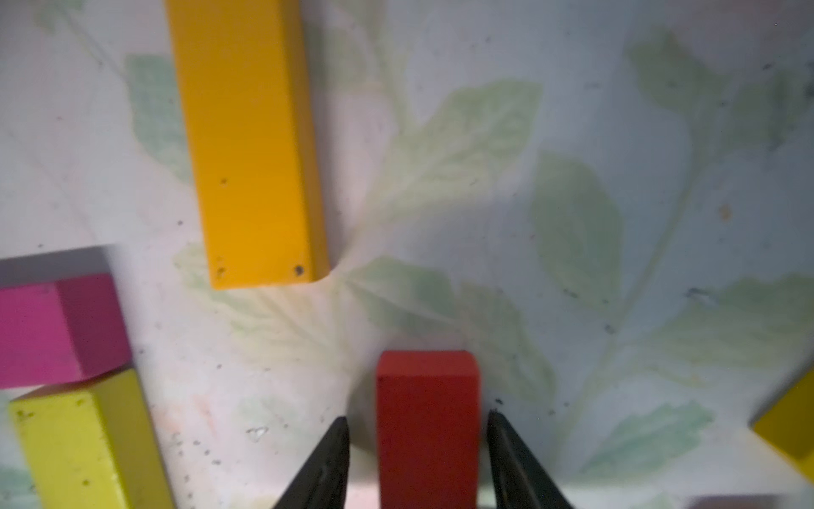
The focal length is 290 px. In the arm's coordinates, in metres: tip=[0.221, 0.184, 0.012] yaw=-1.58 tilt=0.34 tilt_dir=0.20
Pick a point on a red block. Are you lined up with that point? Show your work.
Red block: pixel (427, 423)
Going straight down, the gripper lands at: (421, 424)
Offset right in the image ≈ 0.002 m
Offset up in the image ≈ 0.009 m
Image right, in the arm's axes = (cos(yaw), sin(yaw)) = (cos(-1.58), sin(-1.58)) = (-0.009, -1.000)
Image up, in the arm's axes = (-sin(yaw), cos(yaw)) = (1.000, -0.009)
Move = offset right × image right + offset up × image up = 0.002 × (-0.009, -1.000) + 0.009 × (1.000, -0.009) = (0.009, -0.002) m
Target = tip + move = (0.221, 0.184) + (0.009, -0.002) = (0.230, 0.182) m
Length of the move = √(0.009² + (-0.002)²) = 0.009 m
Lined up (within 0.02 m)? 0.009 < 0.02, so yes
